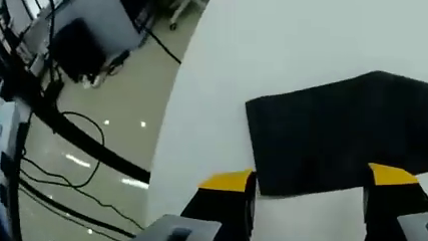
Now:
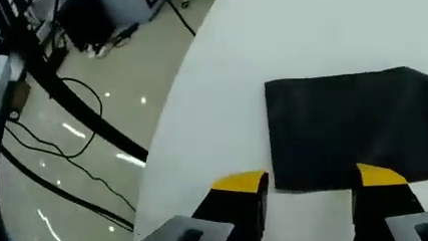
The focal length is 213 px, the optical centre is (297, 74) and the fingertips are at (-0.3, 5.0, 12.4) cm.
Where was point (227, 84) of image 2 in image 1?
[215, 106]
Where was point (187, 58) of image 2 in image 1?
[176, 83]
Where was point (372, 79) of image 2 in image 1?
[347, 87]
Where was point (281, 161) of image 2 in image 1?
[264, 172]
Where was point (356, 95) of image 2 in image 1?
[332, 104]
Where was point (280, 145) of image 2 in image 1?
[262, 157]
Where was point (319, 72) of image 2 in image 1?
[295, 86]
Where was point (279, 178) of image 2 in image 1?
[264, 184]
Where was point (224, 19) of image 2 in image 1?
[207, 41]
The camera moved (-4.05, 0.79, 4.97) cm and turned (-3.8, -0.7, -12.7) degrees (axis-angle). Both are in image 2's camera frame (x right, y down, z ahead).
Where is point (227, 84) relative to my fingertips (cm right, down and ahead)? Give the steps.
In image 1: (215, 106)
Lens distortion: too large to triangulate
Estimated depth ~ 17.7 cm
Right of the camera ~ -6.1 cm
Down from the camera ~ 0.9 cm
Offset = (right, down, depth) - fingertips = (-6.1, 0.9, 17.7) - (-0.3, 5.0, 12.4) = (-5.8, -4.1, 5.3) cm
Between the fingers? no
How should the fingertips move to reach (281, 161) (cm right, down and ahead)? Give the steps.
In image 1: (264, 172)
Lens distortion: too large to triangulate
Estimated depth ~ 13.7 cm
Right of the camera ~ -1.1 cm
Down from the camera ~ 6.0 cm
Offset = (right, down, depth) - fingertips = (-1.1, 6.0, 13.7) - (-0.3, 5.0, 12.4) = (-0.8, 1.0, 1.3) cm
Between the fingers? maybe
